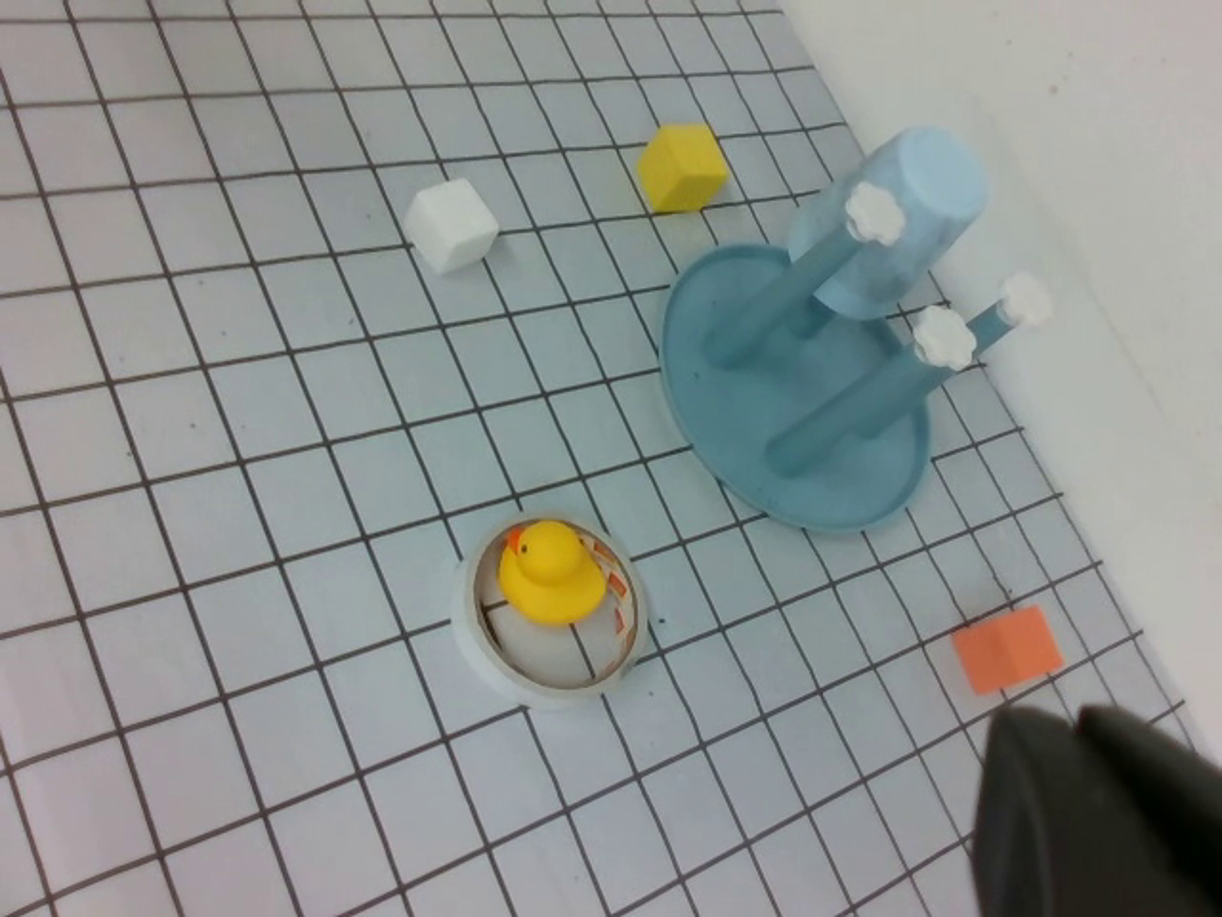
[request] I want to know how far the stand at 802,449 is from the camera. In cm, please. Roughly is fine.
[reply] 62
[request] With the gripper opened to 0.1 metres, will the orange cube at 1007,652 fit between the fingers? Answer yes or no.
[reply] Yes.
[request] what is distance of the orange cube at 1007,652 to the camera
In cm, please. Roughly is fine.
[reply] 63
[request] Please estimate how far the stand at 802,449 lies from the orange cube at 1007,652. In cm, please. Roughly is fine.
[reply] 16
